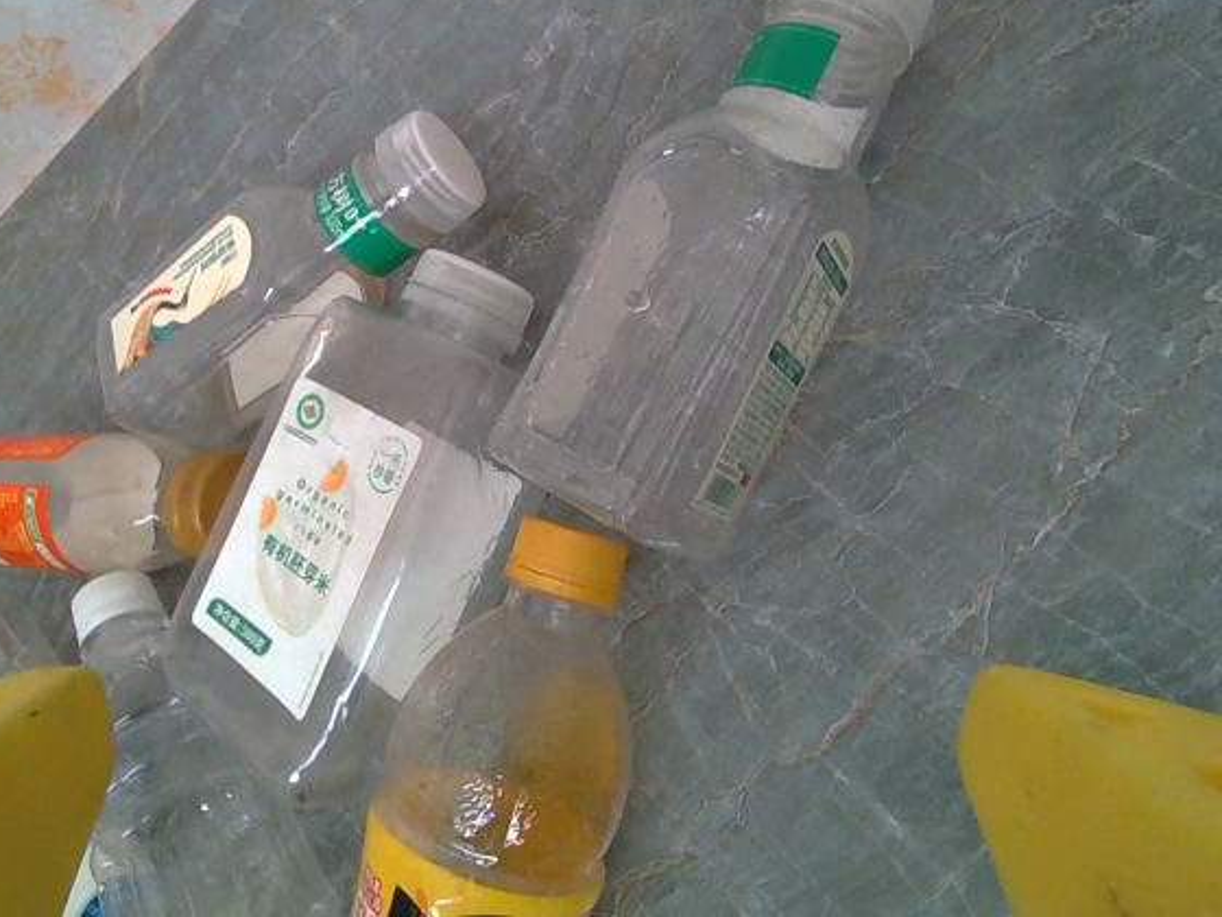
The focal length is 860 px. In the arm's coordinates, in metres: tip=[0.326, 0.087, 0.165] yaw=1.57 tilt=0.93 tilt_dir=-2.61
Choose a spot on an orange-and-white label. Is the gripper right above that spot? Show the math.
Orange-and-white label: at (44, 501)
Where the gripper would land: (869, 679)
Gap right in the picture ≈ -0.282 m
Gap up in the picture ≈ 0.063 m
Picture right, in the arm's axes = (cos(yaw), sin(yaw)) = (cos(1.57), sin(1.57)) = (0.001, 1.000)
Picture up, in the arm's axes = (-sin(yaw), cos(yaw)) = (-1.000, 0.001)
Move = gap right × picture right + gap up × picture up = -0.282 × (0.001, 1.000) + 0.063 × (-1.000, 0.001) = (-0.063, -0.282) m
Goal = tip + move = (0.326, 0.087) + (-0.063, -0.282) = (0.263, -0.195) m
Length of the move = √((-0.063)² + (-0.282)²) = 0.289 m
Lined up (within 0.02 m)? 0.289 ≥ 0.02, so no
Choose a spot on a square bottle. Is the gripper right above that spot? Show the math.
Square bottle: at (723, 306)
Where the gripper would land: (869, 679)
Gap right in the picture ≈ -0.010 m
Gap up in the picture ≈ 0.082 m
Picture right, in the arm's axes = (cos(yaw), sin(yaw)) = (cos(1.57), sin(1.57)) = (0.001, 1.000)
Picture up, in the arm's axes = (-sin(yaw), cos(yaw)) = (-1.000, 0.001)
Move = gap right × picture right + gap up × picture up = -0.010 × (0.001, 1.000) + 0.082 × (-1.000, 0.001) = (-0.082, -0.010) m
Goal = tip + move = (0.326, 0.087) + (-0.082, -0.010) = (0.244, 0.077) m
Length of the move = √((-0.082)² + (-0.010)²) = 0.083 m
Lined up (within 0.02 m)? 0.083 ≥ 0.02, so no
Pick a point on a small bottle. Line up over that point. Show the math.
Small bottle: at (284, 263)
Where the gripper would land: (869, 679)
Gap right in the picture ≈ -0.164 m
Gap up in the picture ≈ 0.135 m
Picture right, in the arm's axes = (cos(yaw), sin(yaw)) = (cos(1.57), sin(1.57)) = (0.001, 1.000)
Picture up, in the arm's axes = (-sin(yaw), cos(yaw)) = (-1.000, 0.001)
Move = gap right × picture right + gap up × picture up = -0.164 × (0.001, 1.000) + 0.135 × (-1.000, 0.001) = (-0.135, -0.164) m
Goal = tip + move = (0.326, 0.087) + (-0.135, -0.164) = (0.191, -0.077) m
Length of the move = √((-0.135)² + (-0.164)²) = 0.212 m
Lined up before moving (within 0.02 m)? 0.212 ≥ 0.02, so no
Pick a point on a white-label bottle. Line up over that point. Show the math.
White-label bottle: at (350, 525)
Where the gripper would land: (869, 679)
Gap right in the picture ≈ -0.128 m
Gap up in the picture ≈ 0.042 m
Picture right, in the arm's axes = (cos(yaw), sin(yaw)) = (cos(1.57), sin(1.57)) = (0.001, 1.000)
Picture up, in the arm's axes = (-sin(yaw), cos(yaw)) = (-1.000, 0.001)
Move = gap right × picture right + gap up × picture up = -0.128 × (0.001, 1.000) + 0.042 × (-1.000, 0.001) = (-0.042, -0.128) m
Goal = tip + move = (0.326, 0.087) + (-0.042, -0.128) = (0.284, -0.041) m
Length of the move = √((-0.042)² + (-0.128)²) = 0.135 m
Lined up before moving (within 0.02 m)? 0.135 ≥ 0.02, so no
